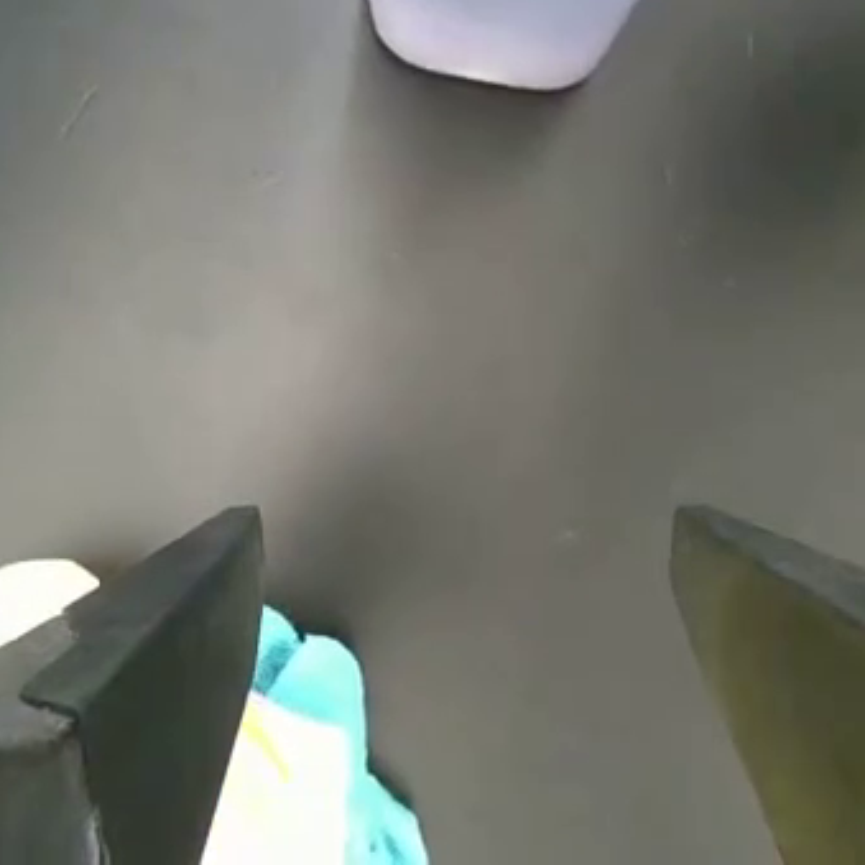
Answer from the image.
Query: gripper-frame offset to the bottle at [496, 14]? Answer in a sentence.
Result: The bottle at [496, 14] is 2.0 cm to the right, 8.3 cm up and 16.9 cm forward.
Query: Does the ray from the fingers go within 5 cm of the teal cloth at [310, 672]? Return a boolean.
Result: false
Query: Forward gap along the approach axis between gripper tips and the teal cloth at [310, 672]? Tell me briefly.
Result: Roughly 10.3 cm.
